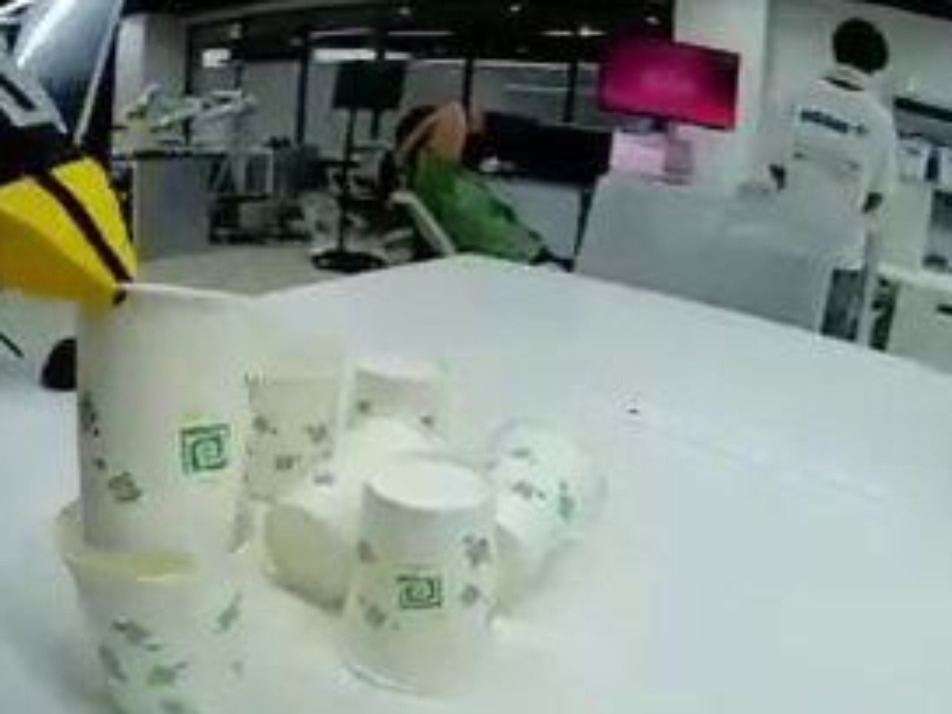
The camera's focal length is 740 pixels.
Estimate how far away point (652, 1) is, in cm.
440.3
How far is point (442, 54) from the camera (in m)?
4.891
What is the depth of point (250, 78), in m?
5.043
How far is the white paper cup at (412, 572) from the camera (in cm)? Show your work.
Actual span ≈ 5.7 cm
Endpoints: (357, 564), (495, 585)
Apparent span = √((495 − 357)² + (585 − 564)²) = 140 px
Distance from the camera = focal length × actual span / apparent span = 740 × 5.7 / 140 = 30.1 cm
